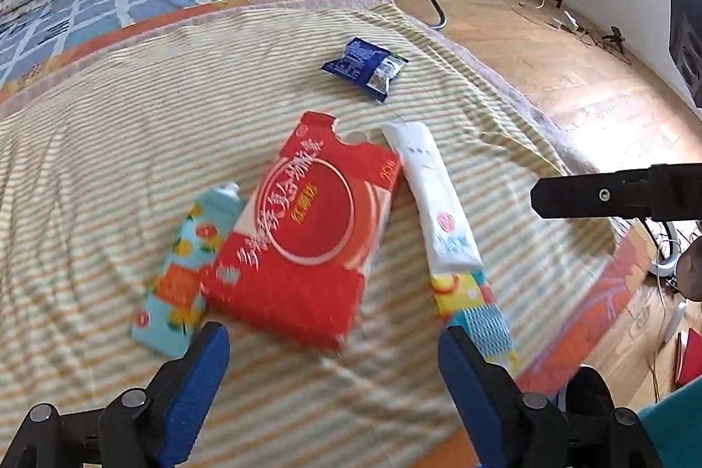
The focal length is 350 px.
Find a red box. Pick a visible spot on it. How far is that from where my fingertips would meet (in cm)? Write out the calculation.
Where the fingertips would meet: pixel (329, 327), depth ≈ 13.1 cm
Red box: pixel (312, 226), depth ≈ 18.3 cm
Ahead = object depth - fingertip depth = 18.3 - 13.1 = 5.2 cm
Right of the fingertips ≈ -0.9 cm
Down from the fingertips ≈ -4.0 cm
Distance = sqrt(ahead^2 + right^2 + down^2) = sqrt(5.2^2 + (-0.9)^2 + (-4.0)^2) = 6.6 cm
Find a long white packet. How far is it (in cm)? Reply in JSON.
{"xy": [448, 226], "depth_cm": 20.7}
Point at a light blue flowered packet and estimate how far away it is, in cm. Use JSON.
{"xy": [187, 271], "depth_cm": 18.1}
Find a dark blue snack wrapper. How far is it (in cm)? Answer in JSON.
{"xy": [365, 66], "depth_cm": 29.3}
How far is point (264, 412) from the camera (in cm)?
15.4
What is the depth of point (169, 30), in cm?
35.0
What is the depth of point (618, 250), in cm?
24.6
